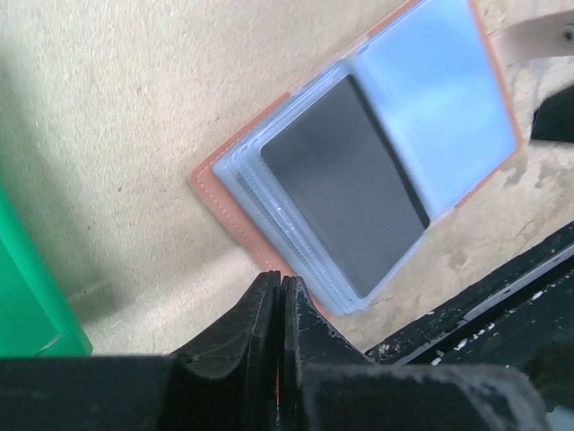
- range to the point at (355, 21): 17.3cm
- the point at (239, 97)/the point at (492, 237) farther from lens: the point at (492, 237)
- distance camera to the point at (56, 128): 14.5cm
